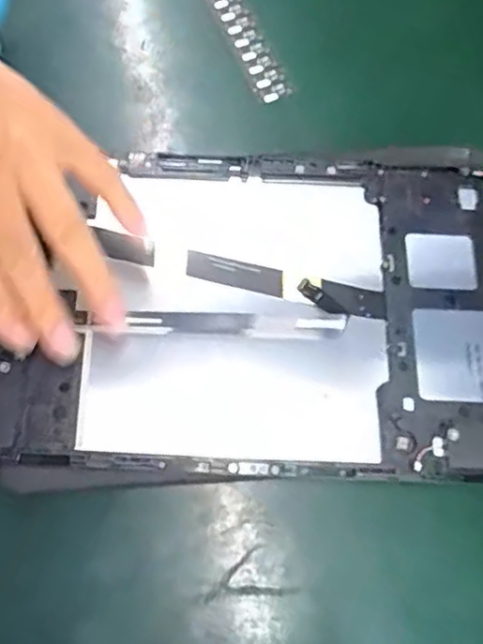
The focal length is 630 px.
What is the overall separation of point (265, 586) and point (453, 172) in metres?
0.21

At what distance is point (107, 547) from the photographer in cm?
29.1

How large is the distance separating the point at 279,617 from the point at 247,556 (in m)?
0.03

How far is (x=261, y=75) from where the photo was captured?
1.169 feet

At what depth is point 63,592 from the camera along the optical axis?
0.933ft

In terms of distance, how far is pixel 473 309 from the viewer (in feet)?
1.00

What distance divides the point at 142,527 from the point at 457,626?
0.14m

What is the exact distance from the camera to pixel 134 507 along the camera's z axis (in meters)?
0.30

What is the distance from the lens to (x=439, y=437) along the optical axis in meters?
0.29

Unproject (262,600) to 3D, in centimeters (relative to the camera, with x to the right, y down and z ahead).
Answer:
(0.7, 11.8, 28.9)

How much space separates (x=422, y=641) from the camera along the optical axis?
0.29m

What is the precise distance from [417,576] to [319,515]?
0.05 metres

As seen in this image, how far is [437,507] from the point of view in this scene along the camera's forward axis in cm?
30.1

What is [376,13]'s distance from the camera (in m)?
0.77

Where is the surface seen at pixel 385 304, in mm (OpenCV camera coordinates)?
(65, -10, 301)

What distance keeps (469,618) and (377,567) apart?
0.135ft

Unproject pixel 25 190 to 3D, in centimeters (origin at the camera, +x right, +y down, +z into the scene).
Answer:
(-8.5, -5.2, 23.7)

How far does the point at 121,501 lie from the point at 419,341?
155 millimetres
